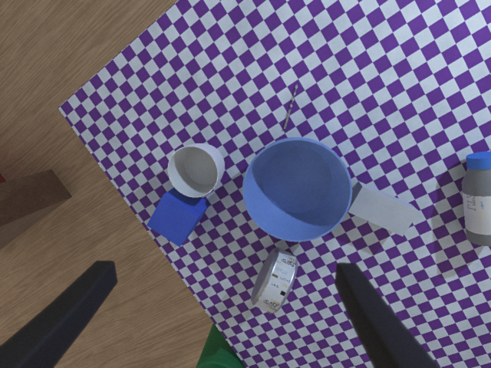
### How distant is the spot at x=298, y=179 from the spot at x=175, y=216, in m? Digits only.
0.176

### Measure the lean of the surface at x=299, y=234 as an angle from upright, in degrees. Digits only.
4

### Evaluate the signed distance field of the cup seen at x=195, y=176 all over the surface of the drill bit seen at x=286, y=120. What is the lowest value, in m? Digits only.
0.093

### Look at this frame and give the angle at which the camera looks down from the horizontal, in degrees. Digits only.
71

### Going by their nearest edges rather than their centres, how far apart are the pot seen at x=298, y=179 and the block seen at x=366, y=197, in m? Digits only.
0.012

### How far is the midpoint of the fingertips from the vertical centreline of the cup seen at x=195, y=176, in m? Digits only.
0.110

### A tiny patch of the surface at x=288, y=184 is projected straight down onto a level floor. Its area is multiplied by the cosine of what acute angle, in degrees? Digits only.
0

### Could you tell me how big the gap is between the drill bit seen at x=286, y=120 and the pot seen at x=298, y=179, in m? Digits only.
0.019

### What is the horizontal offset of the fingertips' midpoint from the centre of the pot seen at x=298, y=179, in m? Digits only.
0.050

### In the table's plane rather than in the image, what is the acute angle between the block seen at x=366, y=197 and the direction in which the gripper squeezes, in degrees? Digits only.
23

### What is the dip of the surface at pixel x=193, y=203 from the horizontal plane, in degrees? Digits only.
90

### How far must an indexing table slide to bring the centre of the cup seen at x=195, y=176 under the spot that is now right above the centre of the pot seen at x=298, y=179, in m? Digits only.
0.133

